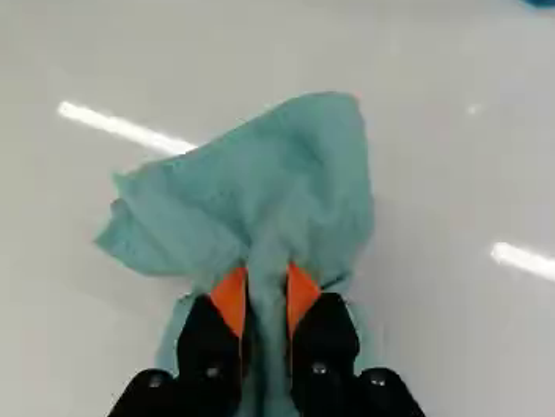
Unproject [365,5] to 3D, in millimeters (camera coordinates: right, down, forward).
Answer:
(77, -180, 340)

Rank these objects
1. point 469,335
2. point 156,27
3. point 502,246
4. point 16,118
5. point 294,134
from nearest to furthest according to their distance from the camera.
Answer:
point 294,134
point 469,335
point 502,246
point 16,118
point 156,27

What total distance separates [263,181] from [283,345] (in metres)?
0.072

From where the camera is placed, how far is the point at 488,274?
0.823 ft

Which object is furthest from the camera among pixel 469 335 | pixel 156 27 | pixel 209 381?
pixel 156 27

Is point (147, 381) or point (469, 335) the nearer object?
point (147, 381)

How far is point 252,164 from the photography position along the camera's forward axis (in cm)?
17.2

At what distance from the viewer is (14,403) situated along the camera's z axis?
226 millimetres

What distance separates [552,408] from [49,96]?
1.399ft

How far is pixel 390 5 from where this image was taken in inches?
13.33

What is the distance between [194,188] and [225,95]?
15.8 cm

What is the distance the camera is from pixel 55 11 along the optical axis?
350 mm

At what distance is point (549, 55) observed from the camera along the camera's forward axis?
314 mm

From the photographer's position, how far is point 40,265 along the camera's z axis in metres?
0.260

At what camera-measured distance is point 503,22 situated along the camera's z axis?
328mm

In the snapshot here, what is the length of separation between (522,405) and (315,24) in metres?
0.319

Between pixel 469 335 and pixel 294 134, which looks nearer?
pixel 294 134

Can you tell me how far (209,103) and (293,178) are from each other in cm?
16.9

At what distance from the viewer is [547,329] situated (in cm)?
23.7

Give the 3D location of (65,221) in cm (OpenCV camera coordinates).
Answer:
(-15.9, 0.9, 27.2)

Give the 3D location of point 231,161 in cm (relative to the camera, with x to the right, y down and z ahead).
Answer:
(-2.2, -2.2, 17.3)

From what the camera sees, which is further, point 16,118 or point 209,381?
point 16,118

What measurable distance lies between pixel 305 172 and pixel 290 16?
0.752ft
